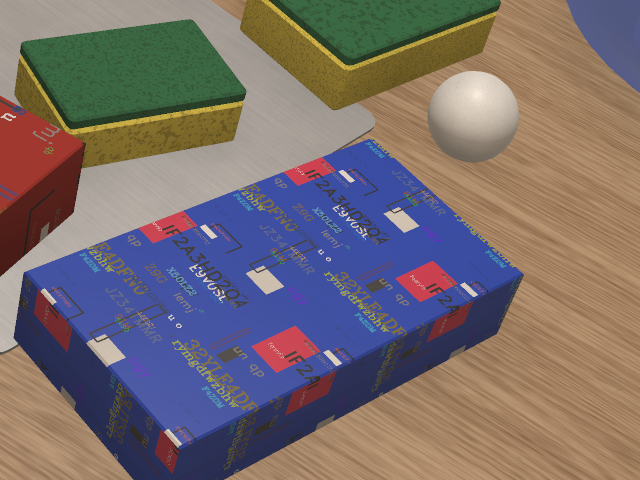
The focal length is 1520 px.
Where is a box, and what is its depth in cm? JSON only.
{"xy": [261, 313], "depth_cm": 56.4}
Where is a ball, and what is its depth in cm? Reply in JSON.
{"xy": [473, 116], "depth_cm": 69.5}
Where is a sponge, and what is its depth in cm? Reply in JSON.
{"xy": [132, 90], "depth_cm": 65.2}
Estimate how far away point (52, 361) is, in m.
0.56
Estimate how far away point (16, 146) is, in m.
0.59
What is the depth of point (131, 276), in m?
0.56
